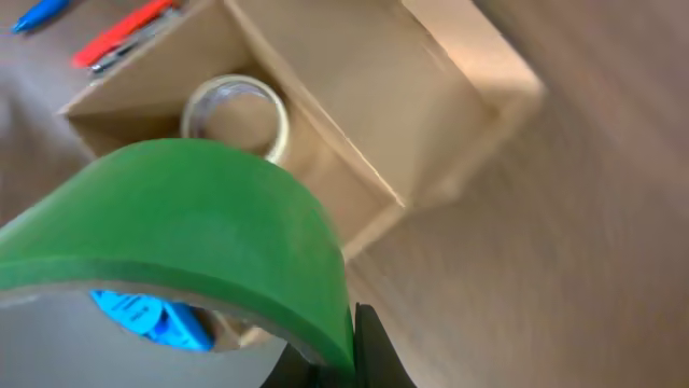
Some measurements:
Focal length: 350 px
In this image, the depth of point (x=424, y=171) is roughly 230 millimetres.
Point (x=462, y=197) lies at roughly 317 millimetres from the camera.
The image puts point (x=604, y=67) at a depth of 322 millimetres.
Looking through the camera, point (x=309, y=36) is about 243 millimetres away.
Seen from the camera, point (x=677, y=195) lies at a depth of 312 millimetres.
